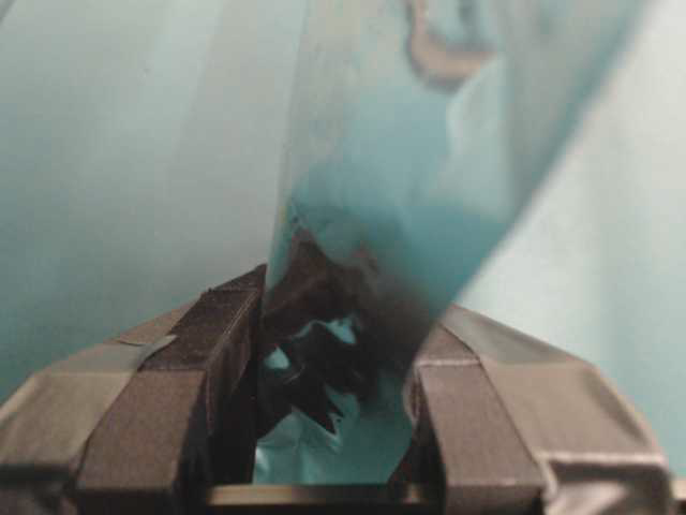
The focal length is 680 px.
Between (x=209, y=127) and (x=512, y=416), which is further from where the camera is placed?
(x=209, y=127)

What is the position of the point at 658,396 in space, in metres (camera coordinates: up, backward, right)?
(-0.035, -0.164, 0.079)

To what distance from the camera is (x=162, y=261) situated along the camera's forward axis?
16.7cm

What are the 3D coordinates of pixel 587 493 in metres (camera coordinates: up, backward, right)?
(-0.023, -0.066, 0.025)

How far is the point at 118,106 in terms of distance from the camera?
0.191 m

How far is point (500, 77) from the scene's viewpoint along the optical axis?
0.663ft

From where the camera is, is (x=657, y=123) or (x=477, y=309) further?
(x=657, y=123)

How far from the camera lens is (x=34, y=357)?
0.151 metres

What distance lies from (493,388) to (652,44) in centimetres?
20.0

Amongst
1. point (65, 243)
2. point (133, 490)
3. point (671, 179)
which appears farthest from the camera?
point (671, 179)

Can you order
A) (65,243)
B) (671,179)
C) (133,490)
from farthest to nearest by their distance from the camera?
(671,179), (65,243), (133,490)

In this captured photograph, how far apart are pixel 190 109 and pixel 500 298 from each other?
10.0 cm

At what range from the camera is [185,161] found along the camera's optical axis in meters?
0.184

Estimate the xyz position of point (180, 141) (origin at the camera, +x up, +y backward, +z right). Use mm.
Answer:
(31, -187, -41)

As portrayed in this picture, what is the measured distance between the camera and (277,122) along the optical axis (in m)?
0.195

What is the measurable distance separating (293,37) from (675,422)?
153 mm

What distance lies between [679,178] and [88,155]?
17.0cm

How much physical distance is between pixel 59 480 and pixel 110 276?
0.101 m

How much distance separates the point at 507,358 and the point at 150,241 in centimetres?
10.9

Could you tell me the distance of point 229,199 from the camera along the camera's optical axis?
0.589ft

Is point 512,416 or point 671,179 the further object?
point 671,179

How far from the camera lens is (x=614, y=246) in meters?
0.187

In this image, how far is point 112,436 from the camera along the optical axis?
74 mm
